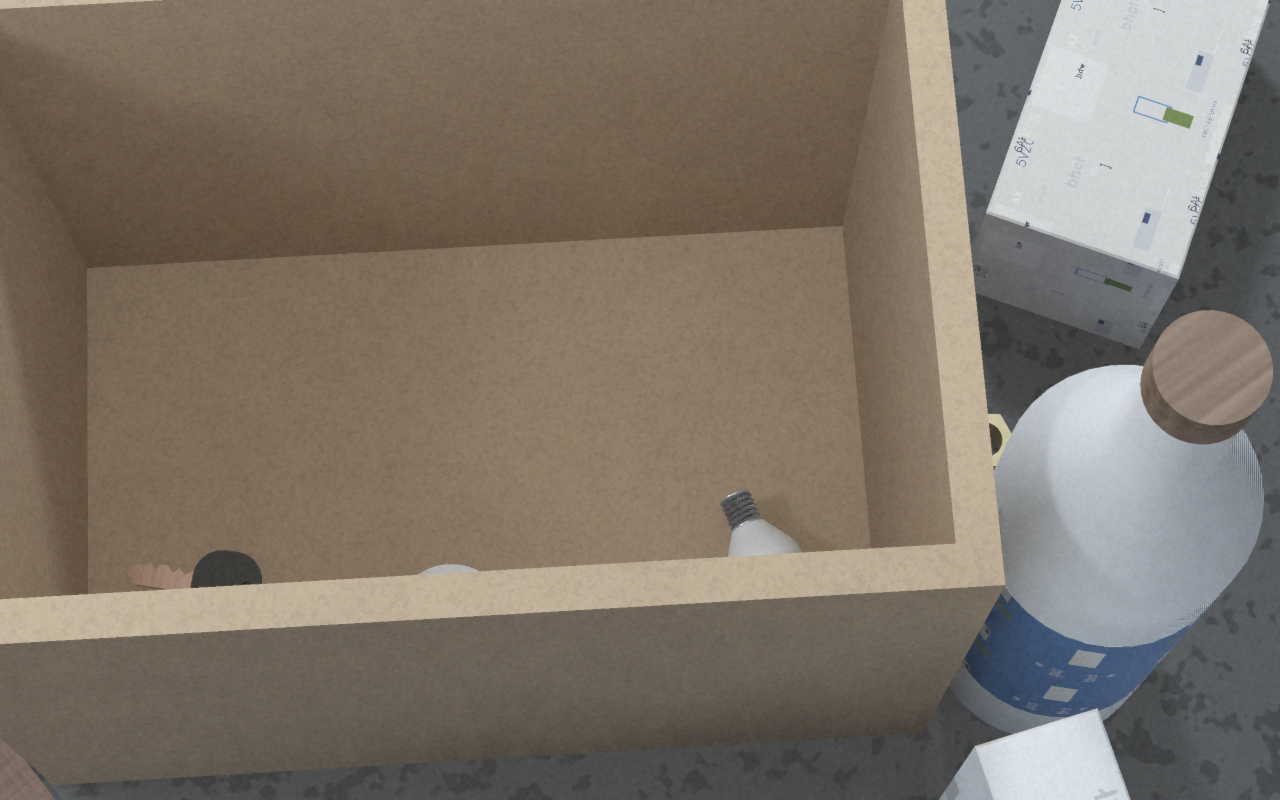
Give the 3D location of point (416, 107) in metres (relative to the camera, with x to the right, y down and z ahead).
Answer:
(-0.072, -0.094, 0.895)

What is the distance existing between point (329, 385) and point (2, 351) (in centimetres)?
17.0

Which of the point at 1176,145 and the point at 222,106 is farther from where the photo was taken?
the point at 1176,145

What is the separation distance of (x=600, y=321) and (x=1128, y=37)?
0.695ft

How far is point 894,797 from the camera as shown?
37.93 inches

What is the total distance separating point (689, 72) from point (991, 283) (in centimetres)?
17.5

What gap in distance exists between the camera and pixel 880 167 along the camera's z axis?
89.1 centimetres

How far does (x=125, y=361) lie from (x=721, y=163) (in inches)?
8.99

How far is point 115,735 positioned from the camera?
34.84 inches

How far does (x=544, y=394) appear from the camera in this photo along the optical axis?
1.003 m

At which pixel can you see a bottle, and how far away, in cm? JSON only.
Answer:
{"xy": [1119, 523], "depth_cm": 76.3}

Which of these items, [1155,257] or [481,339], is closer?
[1155,257]

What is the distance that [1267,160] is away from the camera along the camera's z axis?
3.394 feet

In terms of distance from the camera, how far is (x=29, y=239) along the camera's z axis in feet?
2.982

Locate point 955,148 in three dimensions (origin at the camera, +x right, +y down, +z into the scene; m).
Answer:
(0.090, -0.072, 0.798)

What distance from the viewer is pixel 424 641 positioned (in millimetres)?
783

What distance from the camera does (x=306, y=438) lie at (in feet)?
3.271
